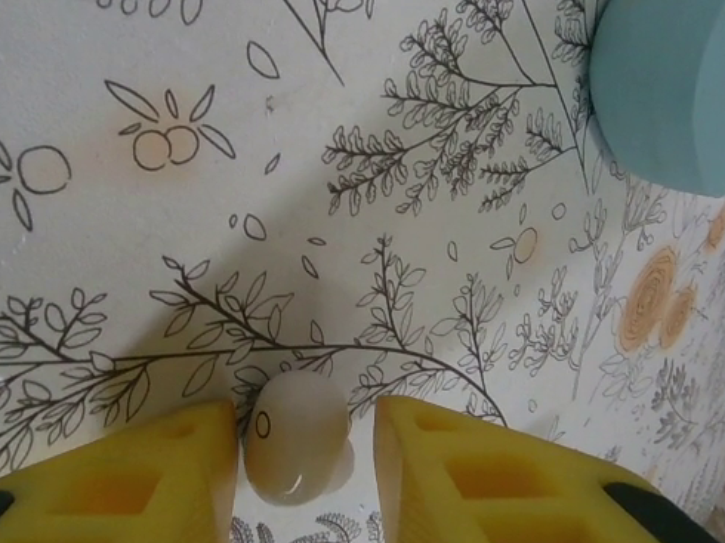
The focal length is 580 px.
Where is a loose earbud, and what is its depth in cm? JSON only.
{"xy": [298, 429], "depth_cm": 8.7}
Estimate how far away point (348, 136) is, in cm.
9.0
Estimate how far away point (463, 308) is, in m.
0.13
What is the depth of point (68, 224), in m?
0.07
